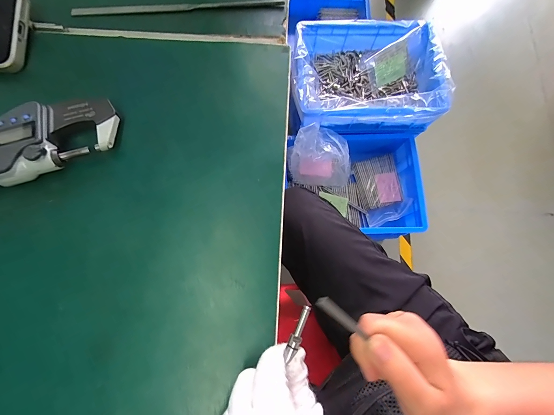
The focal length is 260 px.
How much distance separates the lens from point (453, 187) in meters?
1.305

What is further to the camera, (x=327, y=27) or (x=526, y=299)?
(x=526, y=299)

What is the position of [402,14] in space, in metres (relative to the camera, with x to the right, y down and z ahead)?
(0.530, -0.816, 1.122)

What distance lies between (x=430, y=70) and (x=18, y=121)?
863 millimetres

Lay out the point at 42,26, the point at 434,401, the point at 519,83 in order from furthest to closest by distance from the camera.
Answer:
the point at 519,83 → the point at 42,26 → the point at 434,401

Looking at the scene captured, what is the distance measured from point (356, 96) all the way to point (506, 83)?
71.3cm

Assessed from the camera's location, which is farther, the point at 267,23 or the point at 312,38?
the point at 312,38

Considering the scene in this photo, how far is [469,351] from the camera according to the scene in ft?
1.049

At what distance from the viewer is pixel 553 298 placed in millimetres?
1165

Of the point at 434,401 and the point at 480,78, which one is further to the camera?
the point at 480,78

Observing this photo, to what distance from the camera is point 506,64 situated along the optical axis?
999 millimetres

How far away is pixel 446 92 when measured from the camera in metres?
0.671

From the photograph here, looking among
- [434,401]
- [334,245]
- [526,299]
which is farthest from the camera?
[526,299]

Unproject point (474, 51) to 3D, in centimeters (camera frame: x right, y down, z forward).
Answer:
(80.8, -64.0, 108.3)

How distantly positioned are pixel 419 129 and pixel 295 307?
0.624 m

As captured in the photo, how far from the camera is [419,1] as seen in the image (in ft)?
3.400

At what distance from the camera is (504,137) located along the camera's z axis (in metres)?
1.078

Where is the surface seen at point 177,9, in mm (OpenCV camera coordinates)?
(-92, -184, 247)

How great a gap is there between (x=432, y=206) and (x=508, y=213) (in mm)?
318

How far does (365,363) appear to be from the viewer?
0.608 feet

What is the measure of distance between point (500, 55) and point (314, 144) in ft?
2.972

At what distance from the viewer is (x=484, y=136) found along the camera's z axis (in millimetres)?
1138

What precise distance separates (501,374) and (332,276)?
21.9 centimetres
